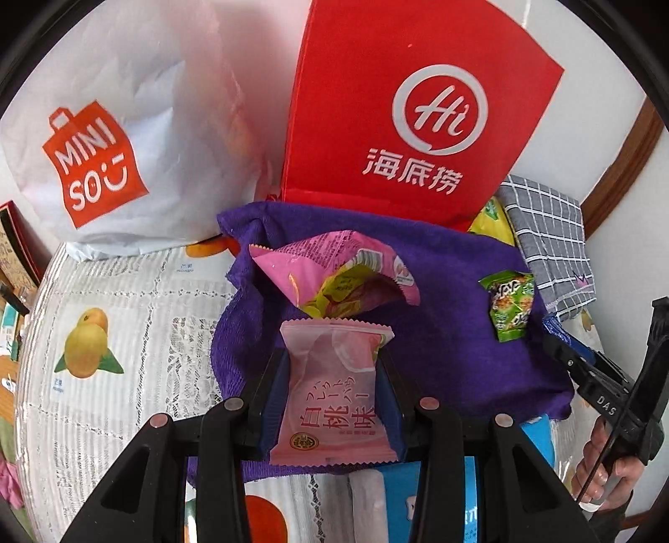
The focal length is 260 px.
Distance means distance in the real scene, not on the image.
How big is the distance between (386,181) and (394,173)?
0.011 meters

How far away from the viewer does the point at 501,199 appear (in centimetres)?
29.2

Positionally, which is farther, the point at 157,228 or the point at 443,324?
the point at 443,324

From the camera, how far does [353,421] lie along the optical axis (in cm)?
10.2

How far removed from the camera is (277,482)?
0.424 ft

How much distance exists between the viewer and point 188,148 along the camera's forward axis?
0.132 meters

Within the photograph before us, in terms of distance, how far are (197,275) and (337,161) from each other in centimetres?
15.2

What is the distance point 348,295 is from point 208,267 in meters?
0.128

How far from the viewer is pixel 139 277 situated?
186mm

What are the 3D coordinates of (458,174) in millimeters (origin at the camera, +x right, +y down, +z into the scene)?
(121, -108, 202)

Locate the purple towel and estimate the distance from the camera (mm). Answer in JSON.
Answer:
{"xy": [439, 334], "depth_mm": 216}

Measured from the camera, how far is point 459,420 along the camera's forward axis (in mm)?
64

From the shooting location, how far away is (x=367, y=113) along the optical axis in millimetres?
156

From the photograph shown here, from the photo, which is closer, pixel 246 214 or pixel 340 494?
pixel 340 494

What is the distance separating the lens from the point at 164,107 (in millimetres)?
97

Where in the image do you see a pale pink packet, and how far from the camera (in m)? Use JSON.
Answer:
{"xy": [333, 393], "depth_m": 0.111}

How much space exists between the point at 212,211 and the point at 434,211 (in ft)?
0.696

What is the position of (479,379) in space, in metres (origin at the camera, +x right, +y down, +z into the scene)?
(0.138, 0.082, 0.198)
